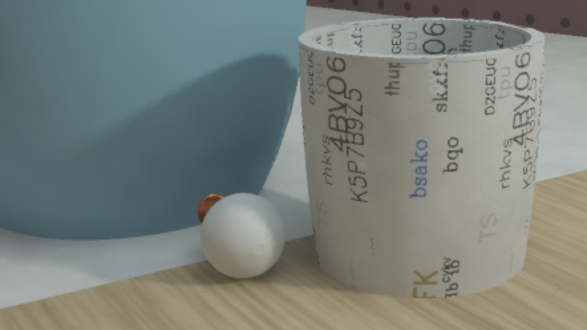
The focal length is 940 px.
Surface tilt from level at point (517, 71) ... 90°
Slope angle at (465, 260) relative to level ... 84°
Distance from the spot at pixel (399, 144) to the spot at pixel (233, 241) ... 7 cm
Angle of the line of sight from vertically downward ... 73°
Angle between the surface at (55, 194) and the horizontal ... 71°
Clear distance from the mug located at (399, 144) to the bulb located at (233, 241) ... 1 cm
